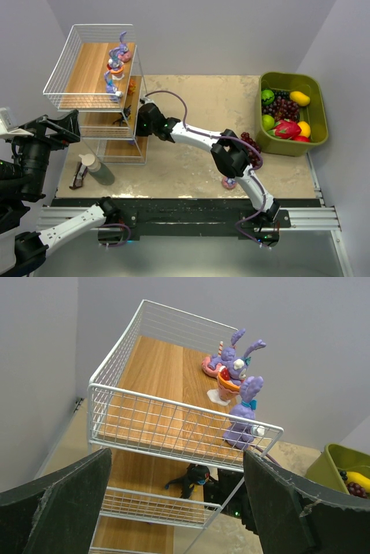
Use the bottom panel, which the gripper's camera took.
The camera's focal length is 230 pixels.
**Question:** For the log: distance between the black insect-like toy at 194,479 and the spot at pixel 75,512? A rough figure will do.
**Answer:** Roughly 31 centimetres in a straight line.

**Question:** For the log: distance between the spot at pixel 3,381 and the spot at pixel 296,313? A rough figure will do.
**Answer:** Roughly 77 centimetres in a straight line.

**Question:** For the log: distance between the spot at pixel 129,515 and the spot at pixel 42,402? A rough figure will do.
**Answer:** Roughly 41 centimetres in a straight line.

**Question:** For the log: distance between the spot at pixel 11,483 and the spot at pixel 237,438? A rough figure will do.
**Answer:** Roughly 54 centimetres in a straight line.

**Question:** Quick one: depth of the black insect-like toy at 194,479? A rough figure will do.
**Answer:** Around 39 centimetres.

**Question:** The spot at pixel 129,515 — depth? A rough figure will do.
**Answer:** I'd say 37 centimetres.

